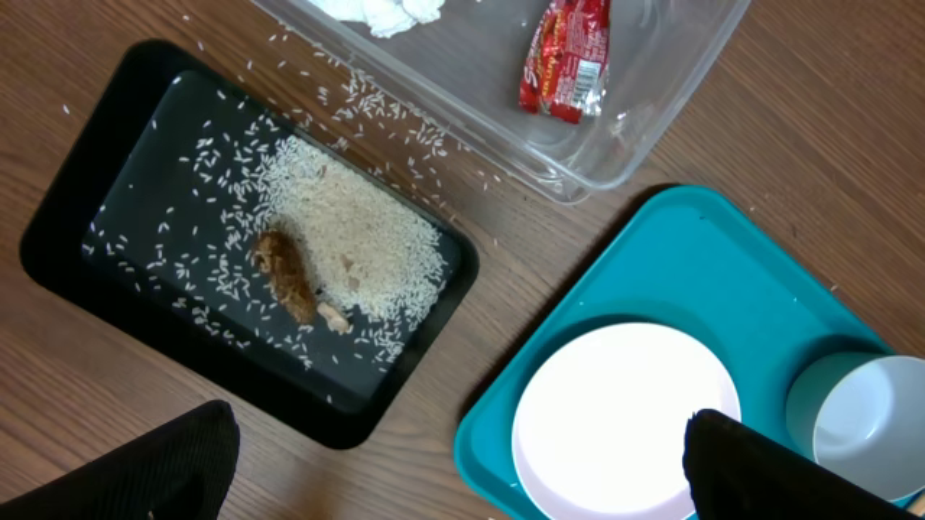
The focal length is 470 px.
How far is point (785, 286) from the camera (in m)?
0.383
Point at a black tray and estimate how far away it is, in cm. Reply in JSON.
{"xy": [123, 175], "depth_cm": 33.9}
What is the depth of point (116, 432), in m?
0.369
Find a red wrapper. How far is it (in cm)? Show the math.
Position in the image: (567, 58)
Edge pixels: (531, 49), (606, 64)
Apparent size = √((606 − 531)² + (64 − 49)²) = 76 px
Physical size ≈ 5.4 cm
Depth = focal length × physical size ÷ apparent size = 470 × 5.4 ÷ 76 = 33.4 cm
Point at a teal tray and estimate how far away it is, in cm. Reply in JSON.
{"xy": [691, 273], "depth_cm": 37.8}
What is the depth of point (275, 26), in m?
0.332
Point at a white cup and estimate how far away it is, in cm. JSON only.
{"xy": [856, 397], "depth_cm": 39.6}
